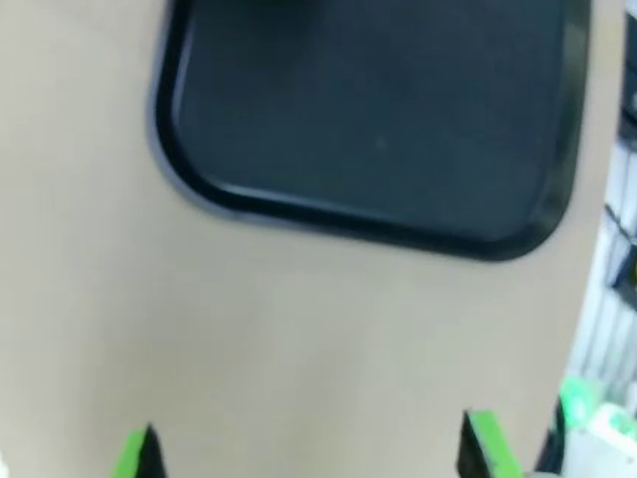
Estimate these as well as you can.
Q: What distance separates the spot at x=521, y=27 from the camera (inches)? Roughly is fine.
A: 13
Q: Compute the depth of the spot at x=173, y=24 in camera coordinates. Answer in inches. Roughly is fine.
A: 11
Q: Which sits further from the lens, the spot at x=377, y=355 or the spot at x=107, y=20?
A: spot at x=377, y=355
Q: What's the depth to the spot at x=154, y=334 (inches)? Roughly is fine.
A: 12
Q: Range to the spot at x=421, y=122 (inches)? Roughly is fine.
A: 12
